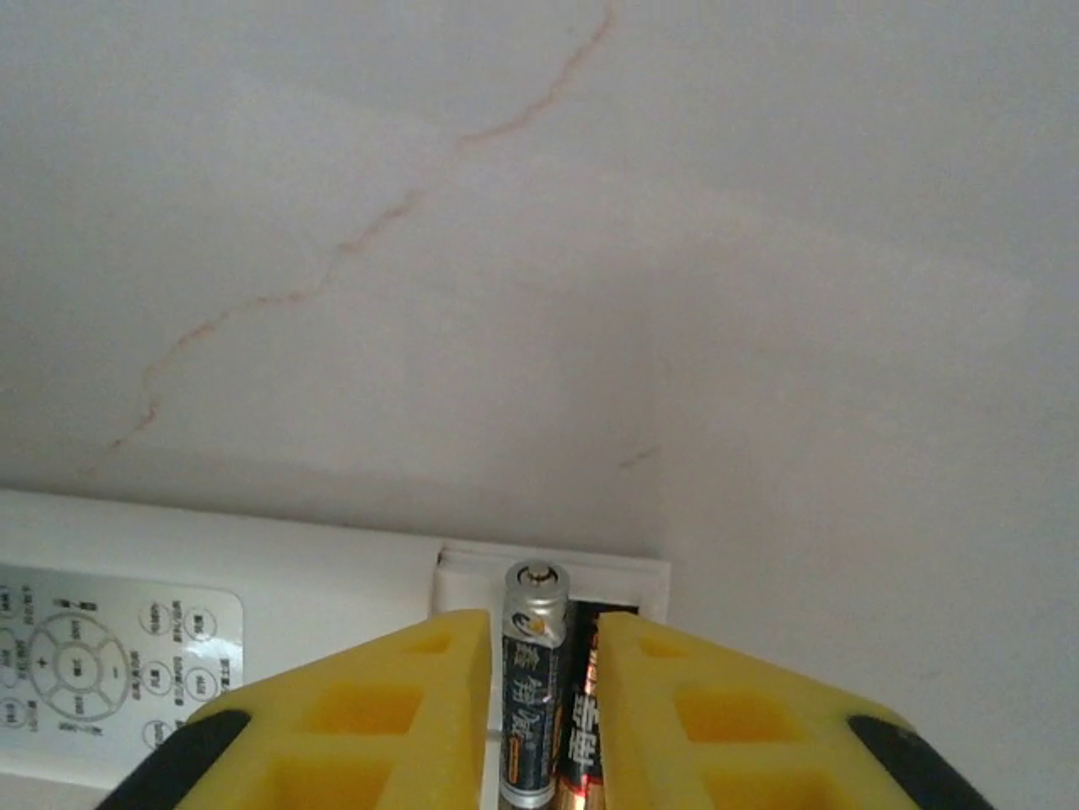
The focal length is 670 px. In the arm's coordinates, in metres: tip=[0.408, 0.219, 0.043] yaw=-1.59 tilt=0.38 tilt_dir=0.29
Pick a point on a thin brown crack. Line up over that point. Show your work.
Thin brown crack: at (344, 248)
Where the gripper would land: (550, 624)
Offset right in the image ≈ -0.040 m
Offset up in the image ≈ 0.058 m
Image right, in the arm's axes = (cos(yaw), sin(yaw)) = (cos(-1.59), sin(-1.59)) = (-0.019, -1.000)
Image up, in the arm's axes = (-sin(yaw), cos(yaw)) = (1.000, -0.019)
Move = offset right · image right + offset up · image up = -0.040 · (-0.019, -1.000) + 0.058 · (1.000, -0.019) = (0.059, 0.039) m
Goal = tip + move = (0.408, 0.219) + (0.059, 0.039) = (0.467, 0.258) m
Distance to move = √(0.059² + 0.039²) = 0.071 m
Lined up to begin with (within 0.02 m)? 0.071 ≥ 0.02, so no
